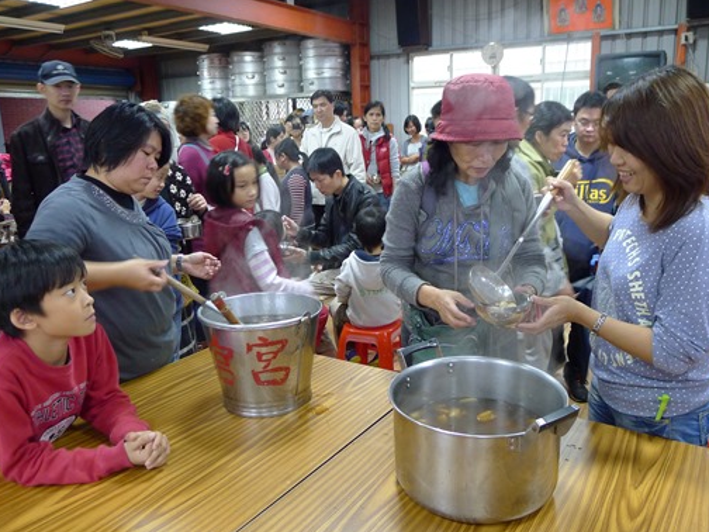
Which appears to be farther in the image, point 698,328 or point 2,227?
point 2,227

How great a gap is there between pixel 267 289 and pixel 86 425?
1091mm

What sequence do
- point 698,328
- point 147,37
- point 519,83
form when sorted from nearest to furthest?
point 698,328 < point 519,83 < point 147,37

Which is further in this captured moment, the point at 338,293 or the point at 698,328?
the point at 338,293

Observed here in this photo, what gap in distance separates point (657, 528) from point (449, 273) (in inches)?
34.9

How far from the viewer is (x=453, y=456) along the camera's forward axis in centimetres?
84

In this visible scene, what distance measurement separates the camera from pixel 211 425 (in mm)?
1293

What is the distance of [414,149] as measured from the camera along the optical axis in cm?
772

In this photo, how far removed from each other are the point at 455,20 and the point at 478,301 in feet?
25.7

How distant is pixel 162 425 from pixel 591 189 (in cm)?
239

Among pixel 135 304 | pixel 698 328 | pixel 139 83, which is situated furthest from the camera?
pixel 139 83

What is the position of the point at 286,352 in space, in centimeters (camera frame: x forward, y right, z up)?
(122, -15, -19)

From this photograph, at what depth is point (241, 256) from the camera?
2.42 meters

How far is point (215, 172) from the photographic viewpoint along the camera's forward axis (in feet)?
8.21

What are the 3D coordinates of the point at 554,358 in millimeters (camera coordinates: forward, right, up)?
(3063, 1141, -524)

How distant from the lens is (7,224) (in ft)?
8.24

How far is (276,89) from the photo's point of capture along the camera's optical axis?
358 inches

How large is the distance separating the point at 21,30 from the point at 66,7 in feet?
6.80

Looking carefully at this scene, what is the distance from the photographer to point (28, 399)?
3.75ft

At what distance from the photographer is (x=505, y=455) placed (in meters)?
0.83

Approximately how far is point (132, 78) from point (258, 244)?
11353 mm

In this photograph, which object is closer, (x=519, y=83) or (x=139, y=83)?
(x=519, y=83)

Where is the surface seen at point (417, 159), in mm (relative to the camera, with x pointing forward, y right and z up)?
(7218, 831, 1404)
